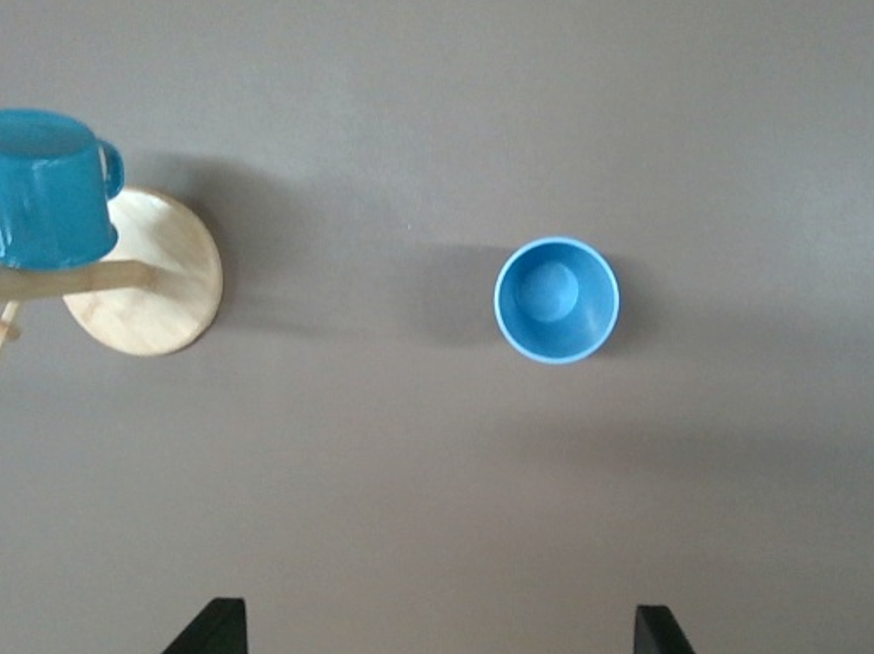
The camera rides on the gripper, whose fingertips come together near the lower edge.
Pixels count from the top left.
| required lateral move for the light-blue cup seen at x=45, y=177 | Left. |
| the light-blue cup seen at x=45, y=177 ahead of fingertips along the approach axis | 0.211m. |
